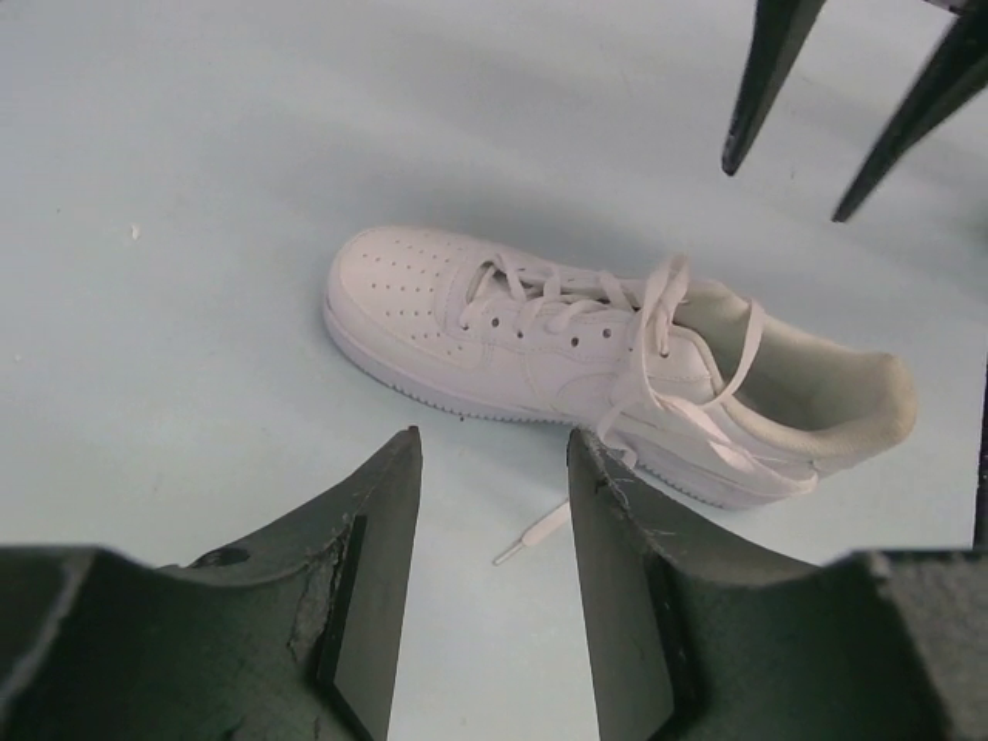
Centering the tool tip on the shoe seen at (811,405) calls for a sideways translation of 15.8 centimeters right.
